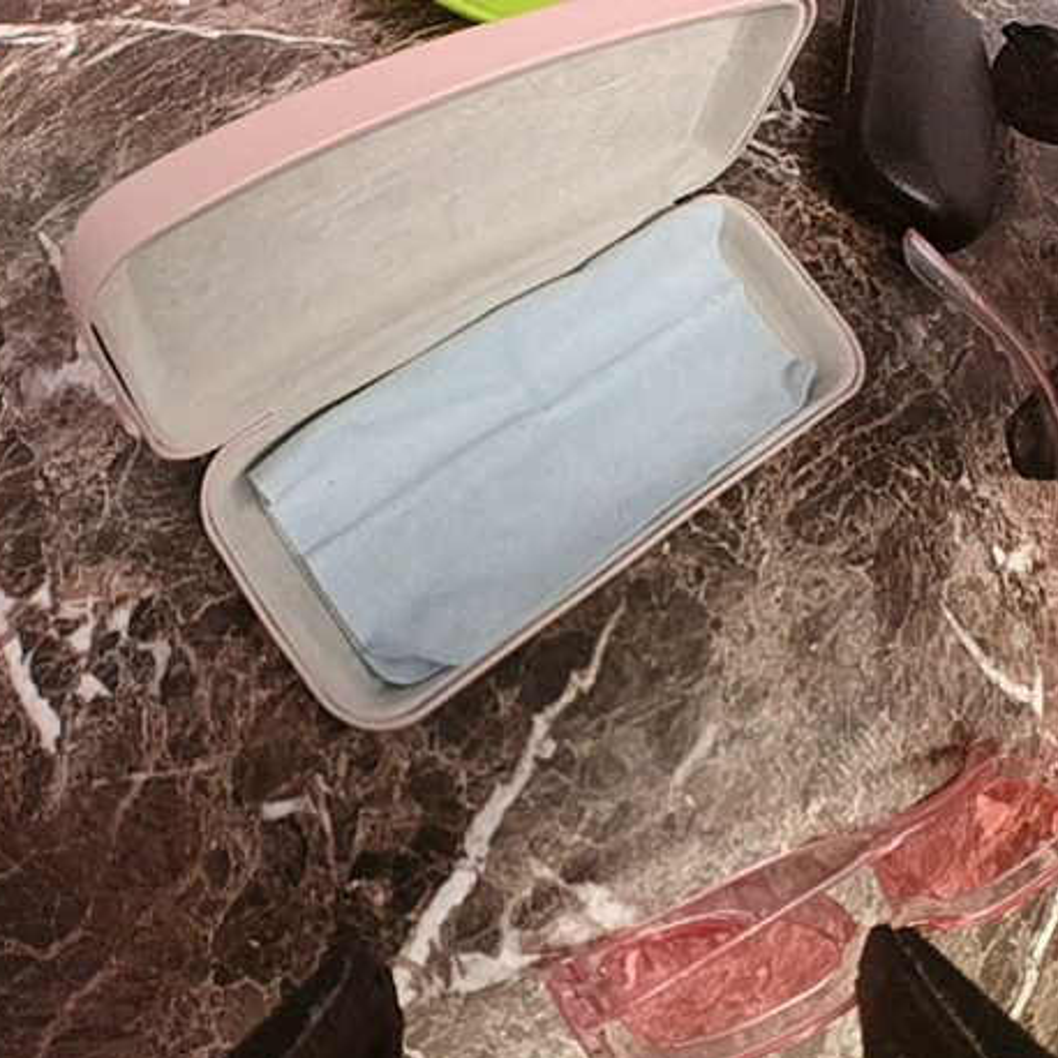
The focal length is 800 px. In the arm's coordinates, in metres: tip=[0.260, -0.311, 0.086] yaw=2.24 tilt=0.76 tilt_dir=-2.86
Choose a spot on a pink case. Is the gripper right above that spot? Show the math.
Pink case: pixel (292, 255)
Where the gripper would land: (515, 897)
Gap right in the image ≈ -0.055 m
Gap up in the image ≈ 0.116 m
Image right, in the arm's axes = (cos(yaw), sin(yaw)) = (cos(2.24), sin(2.24)) = (-0.620, 0.784)
Image up, in the arm's axes = (-sin(yaw), cos(yaw)) = (-0.784, -0.620)
Move = gap right × image right + gap up × image up = -0.055 × (-0.620, 0.784) + 0.116 × (-0.784, -0.620) = (-0.057, -0.115) m
Target = tip + move = (0.260, -0.311) + (-0.057, -0.115) = (0.203, -0.426) m
Distance to move = √((-0.057)² + (-0.115)²) = 0.128 m
Lined up (within 0.02 m)? 0.128 ≥ 0.02, so no
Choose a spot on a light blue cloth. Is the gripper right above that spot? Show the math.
Light blue cloth: pixel (456, 495)
Where the gripper would land: (515, 897)
Gap right in the image ≈ -0.016 m
Gap up in the image ≈ 0.086 m
Image right, in the arm's axes = (cos(yaw), sin(yaw)) = (cos(2.24), sin(2.24)) = (-0.620, 0.784)
Image up, in the arm's axes = (-sin(yaw), cos(yaw)) = (-0.784, -0.620)
Move = gap right × image right + gap up × image up = -0.016 × (-0.620, 0.784) + 0.086 × (-0.784, -0.620) = (-0.058, -0.066) m
Target = tip + move = (0.260, -0.311) + (-0.058, -0.066) = (0.202, -0.377) m
Distance to move = √((-0.058)² + (-0.066)²) = 0.088 m
Lined up (within 0.02 m)? 0.088 ≥ 0.02, so no
